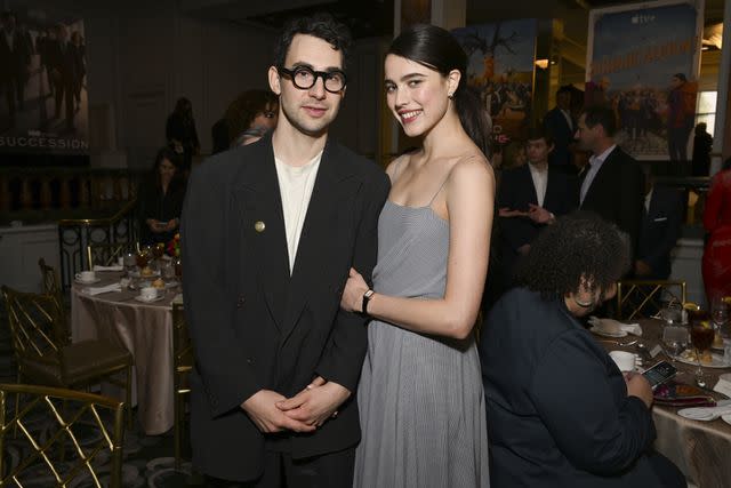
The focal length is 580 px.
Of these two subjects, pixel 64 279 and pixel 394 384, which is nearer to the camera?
pixel 394 384

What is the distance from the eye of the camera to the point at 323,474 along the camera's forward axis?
58.0 inches

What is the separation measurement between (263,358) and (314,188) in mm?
429

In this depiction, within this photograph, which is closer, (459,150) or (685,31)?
(459,150)

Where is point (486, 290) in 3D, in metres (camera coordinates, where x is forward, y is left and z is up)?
(3.83, -0.80, -0.31)

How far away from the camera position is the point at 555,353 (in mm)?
1419

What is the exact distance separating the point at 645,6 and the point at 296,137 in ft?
20.2

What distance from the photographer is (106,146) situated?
32.9 feet

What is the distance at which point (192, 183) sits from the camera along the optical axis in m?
1.37

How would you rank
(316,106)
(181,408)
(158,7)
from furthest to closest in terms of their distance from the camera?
(158,7) > (181,408) > (316,106)

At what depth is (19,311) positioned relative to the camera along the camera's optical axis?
3.02 metres

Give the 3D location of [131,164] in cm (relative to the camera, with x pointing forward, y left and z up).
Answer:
(1011, 407, 139)

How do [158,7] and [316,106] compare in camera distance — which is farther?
[158,7]

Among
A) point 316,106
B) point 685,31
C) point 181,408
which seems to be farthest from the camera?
point 685,31

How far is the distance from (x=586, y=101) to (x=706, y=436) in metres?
5.55

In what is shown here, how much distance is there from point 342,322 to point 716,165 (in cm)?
556

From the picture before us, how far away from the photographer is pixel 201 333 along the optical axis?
137 cm

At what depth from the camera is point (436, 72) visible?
145 centimetres

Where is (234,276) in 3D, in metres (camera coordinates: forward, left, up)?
(1.39, 0.31, -0.08)

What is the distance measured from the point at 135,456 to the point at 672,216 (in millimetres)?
3915

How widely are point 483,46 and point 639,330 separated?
478 centimetres

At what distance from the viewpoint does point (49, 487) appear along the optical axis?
272 cm

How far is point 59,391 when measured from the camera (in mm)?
1437
